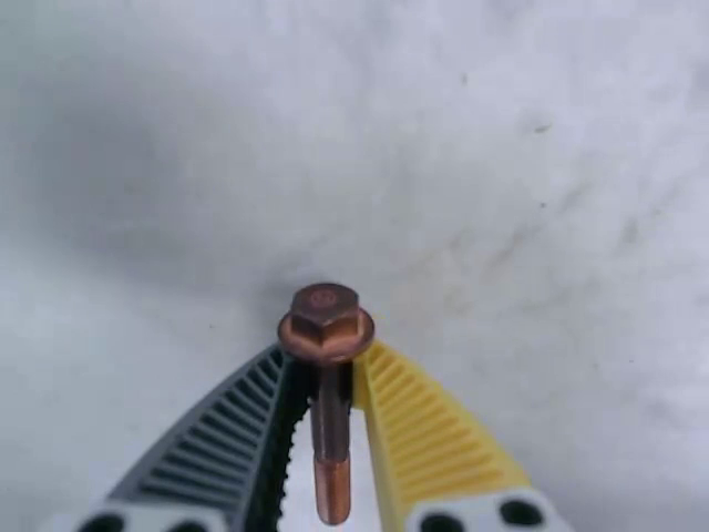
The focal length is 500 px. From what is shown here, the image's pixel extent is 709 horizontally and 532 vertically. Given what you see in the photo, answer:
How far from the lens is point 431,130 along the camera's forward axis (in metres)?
0.099

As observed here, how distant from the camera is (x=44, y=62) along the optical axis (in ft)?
0.310

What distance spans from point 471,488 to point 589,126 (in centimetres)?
7.0

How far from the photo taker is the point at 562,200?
107 mm

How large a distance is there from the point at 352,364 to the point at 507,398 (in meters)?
0.058

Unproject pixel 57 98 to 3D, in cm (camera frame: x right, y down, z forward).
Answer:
(-5.9, -3.4, 9.9)

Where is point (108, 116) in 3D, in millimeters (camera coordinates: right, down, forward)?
(-50, -30, 100)

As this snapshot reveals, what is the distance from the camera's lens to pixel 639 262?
11.6cm

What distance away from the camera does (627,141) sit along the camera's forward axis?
9.8 centimetres

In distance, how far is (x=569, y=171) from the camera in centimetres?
10.3

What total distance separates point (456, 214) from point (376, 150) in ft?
0.077

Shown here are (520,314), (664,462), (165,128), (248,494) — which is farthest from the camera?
(664,462)

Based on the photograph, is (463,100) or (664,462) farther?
(664,462)

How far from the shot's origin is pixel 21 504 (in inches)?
7.89

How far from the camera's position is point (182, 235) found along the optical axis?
117 mm

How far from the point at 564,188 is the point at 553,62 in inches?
1.04

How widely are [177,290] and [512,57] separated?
9.3 cm

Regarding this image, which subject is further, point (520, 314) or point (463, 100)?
point (520, 314)

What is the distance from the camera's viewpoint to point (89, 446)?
0.172 m

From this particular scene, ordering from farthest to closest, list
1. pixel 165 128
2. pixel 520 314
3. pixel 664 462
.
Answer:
pixel 664 462, pixel 520 314, pixel 165 128

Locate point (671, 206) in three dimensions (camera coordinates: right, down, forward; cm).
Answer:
(6.7, -1.3, 10.7)
